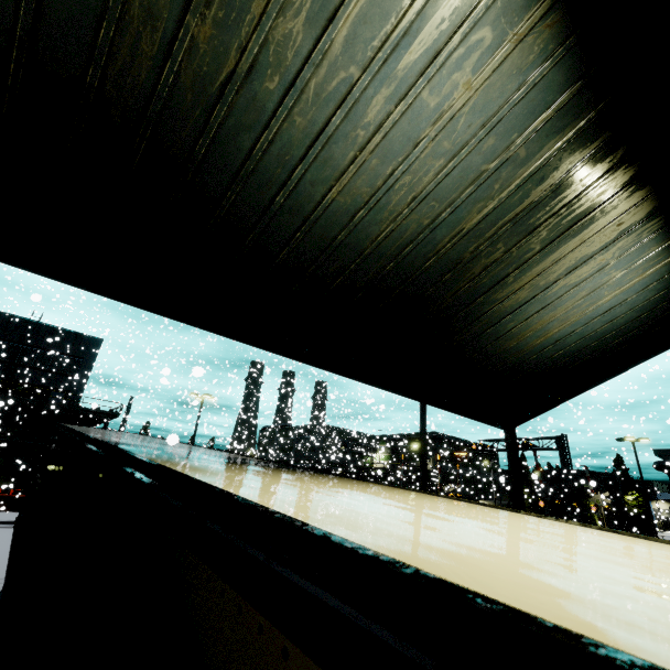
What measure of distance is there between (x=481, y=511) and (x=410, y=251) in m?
3.51

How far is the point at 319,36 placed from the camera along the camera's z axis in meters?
3.04

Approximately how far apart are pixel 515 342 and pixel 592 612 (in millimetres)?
7428

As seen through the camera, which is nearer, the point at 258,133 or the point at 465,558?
the point at 465,558

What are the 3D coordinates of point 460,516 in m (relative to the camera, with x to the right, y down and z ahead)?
(0.70, 1.02, 2.01)

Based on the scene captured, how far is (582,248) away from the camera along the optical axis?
562 centimetres

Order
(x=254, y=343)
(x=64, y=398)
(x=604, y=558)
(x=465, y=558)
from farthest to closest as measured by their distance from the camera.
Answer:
(x=64, y=398), (x=254, y=343), (x=604, y=558), (x=465, y=558)

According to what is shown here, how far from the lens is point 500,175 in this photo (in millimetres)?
4390

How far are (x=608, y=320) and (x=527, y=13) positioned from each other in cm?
629

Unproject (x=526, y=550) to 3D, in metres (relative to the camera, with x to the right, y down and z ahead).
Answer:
(0.66, 0.74, 1.24)

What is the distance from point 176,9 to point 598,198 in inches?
215

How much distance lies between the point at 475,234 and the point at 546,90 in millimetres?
1753

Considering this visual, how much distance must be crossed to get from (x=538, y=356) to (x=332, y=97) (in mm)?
7049

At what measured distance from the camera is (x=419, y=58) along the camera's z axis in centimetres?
330

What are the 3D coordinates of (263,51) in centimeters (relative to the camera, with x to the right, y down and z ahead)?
(-63, -250, 305)

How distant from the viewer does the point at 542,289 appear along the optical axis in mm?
6214

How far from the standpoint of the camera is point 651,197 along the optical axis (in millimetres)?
5091

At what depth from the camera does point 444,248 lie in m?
5.11

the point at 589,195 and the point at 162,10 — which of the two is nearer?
the point at 162,10

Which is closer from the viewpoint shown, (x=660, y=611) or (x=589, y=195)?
(x=660, y=611)

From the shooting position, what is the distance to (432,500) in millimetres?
2842

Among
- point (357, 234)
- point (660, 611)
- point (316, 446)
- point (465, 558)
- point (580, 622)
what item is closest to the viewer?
point (580, 622)

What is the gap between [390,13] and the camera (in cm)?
301
